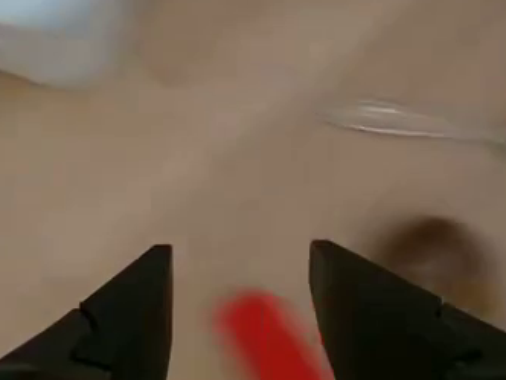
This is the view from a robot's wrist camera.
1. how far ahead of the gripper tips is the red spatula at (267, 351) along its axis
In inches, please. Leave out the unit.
3.5
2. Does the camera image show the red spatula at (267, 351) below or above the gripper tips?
below
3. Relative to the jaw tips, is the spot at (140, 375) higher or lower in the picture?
lower
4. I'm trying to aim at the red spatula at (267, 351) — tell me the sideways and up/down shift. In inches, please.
1.0 right, 3.9 down
